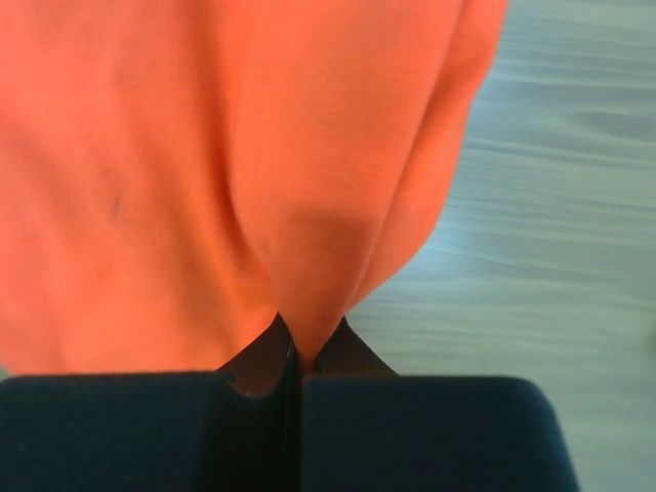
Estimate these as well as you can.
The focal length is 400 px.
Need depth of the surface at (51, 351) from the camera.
0.194 meters.
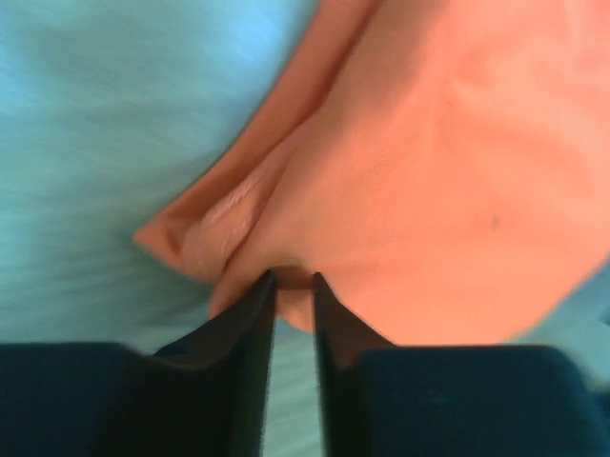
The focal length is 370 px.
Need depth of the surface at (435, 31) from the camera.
0.137 meters.
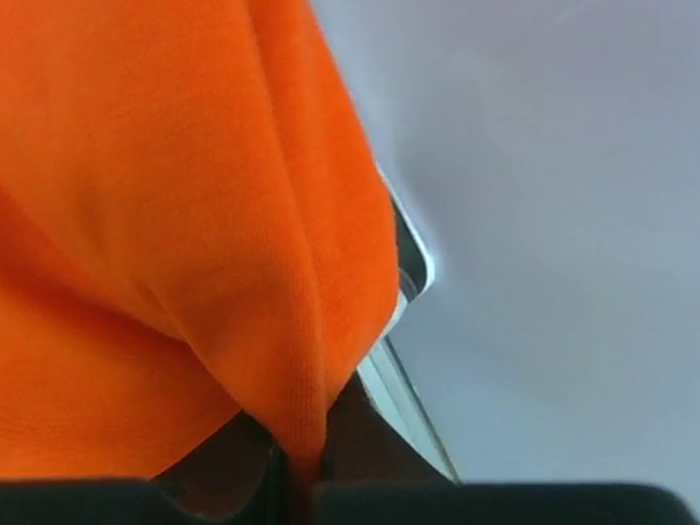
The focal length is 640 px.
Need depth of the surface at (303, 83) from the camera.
0.156 meters.
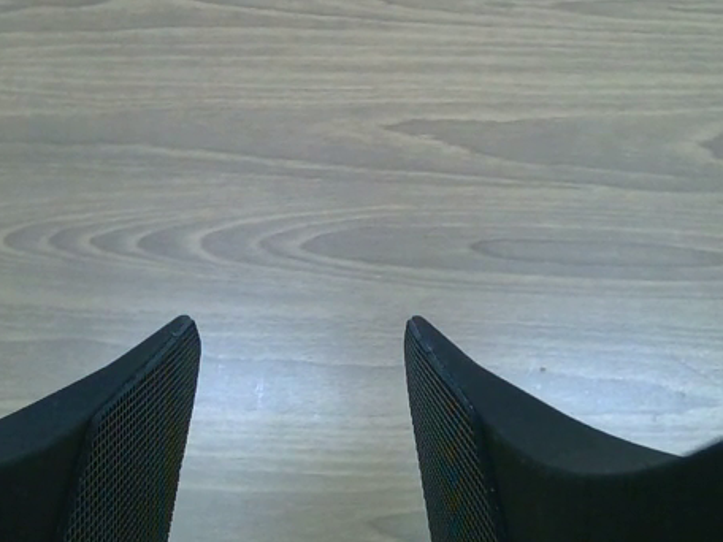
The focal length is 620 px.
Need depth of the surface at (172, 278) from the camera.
0.341 meters.
